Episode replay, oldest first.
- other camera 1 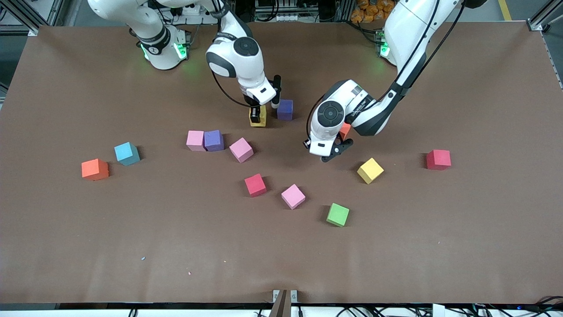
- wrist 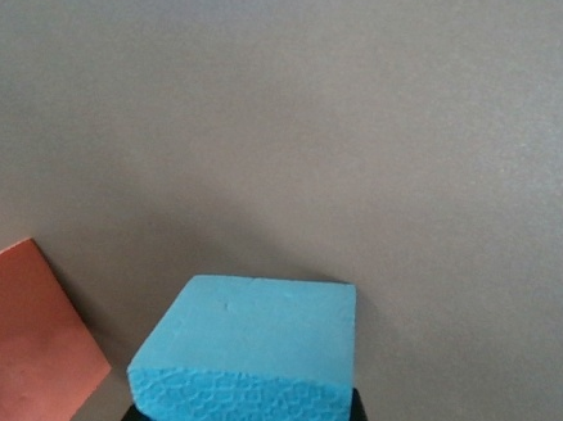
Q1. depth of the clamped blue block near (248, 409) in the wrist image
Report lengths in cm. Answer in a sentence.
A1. The clamped blue block near (248, 409) in the wrist image is at a depth of 13 centimetres.

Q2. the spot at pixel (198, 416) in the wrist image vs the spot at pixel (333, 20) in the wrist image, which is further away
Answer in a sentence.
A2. Of the two, the spot at pixel (198, 416) in the wrist image and the spot at pixel (333, 20) in the wrist image, the farther is the spot at pixel (333, 20) in the wrist image.

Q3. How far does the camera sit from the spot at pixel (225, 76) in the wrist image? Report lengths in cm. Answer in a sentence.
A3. The camera sees the spot at pixel (225, 76) in the wrist image at a depth of 16 centimetres.

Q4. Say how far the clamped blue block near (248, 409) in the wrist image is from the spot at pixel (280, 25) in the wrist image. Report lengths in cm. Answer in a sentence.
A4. The Euclidean distance from the clamped blue block near (248, 409) in the wrist image to the spot at pixel (280, 25) in the wrist image measures 11 centimetres.

